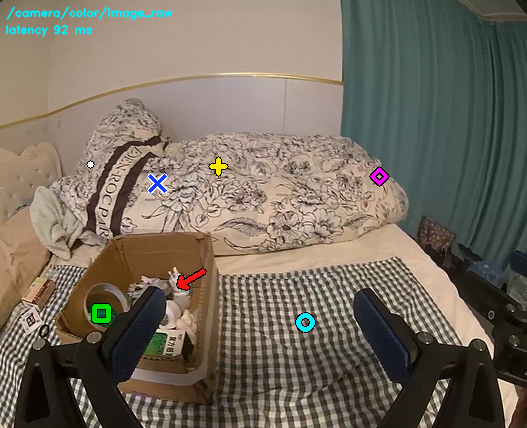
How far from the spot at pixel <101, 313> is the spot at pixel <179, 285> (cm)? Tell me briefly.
That's roughly 18.3 centimetres.
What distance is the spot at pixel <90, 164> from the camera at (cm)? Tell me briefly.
The depth is 67.5 centimetres.
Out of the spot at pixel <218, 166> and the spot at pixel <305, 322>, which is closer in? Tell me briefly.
The spot at pixel <305, 322> is the nearer one.
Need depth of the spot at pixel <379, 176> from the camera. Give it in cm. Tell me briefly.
Looks like 77.0 centimetres.
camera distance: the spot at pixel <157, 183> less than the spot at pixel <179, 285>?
No.
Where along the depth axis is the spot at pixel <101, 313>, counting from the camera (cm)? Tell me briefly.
About 25.9 centimetres.
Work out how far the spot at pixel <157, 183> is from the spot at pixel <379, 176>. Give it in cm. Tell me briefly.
Roughly 75.1 centimetres in a straight line.
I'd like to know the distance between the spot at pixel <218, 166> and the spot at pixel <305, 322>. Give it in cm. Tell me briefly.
Estimated: 50.8 centimetres.
